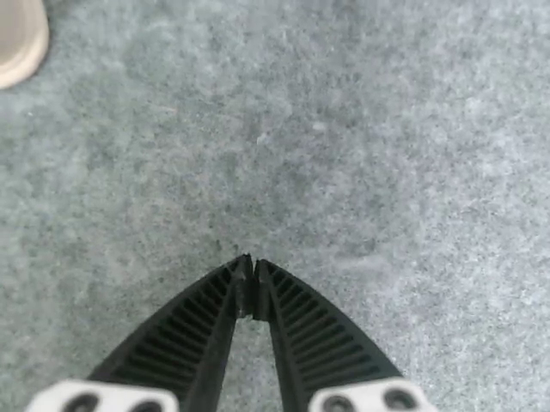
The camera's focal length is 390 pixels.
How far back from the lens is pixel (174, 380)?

80 millimeters

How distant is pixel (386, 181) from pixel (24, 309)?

127 millimeters

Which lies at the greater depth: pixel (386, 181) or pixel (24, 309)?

pixel (386, 181)

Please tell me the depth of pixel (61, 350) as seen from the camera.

123 millimeters

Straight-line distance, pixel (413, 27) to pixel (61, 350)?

162 millimeters

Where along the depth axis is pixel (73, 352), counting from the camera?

123 millimeters

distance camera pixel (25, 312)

120 millimeters

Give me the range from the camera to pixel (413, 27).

142 millimeters

